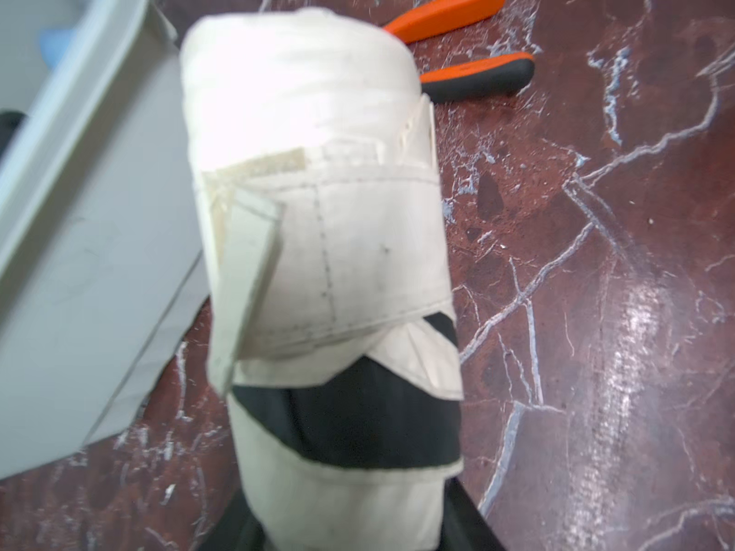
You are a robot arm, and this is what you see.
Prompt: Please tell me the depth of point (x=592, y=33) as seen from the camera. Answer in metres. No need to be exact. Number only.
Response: 0.20

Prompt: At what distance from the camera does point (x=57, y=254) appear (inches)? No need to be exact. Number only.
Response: 5

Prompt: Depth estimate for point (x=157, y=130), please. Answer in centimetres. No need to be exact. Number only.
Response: 14

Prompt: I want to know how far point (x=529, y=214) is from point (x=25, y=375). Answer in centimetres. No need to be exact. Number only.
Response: 29

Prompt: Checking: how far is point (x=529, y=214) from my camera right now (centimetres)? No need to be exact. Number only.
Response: 19

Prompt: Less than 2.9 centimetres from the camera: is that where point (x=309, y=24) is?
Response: No.

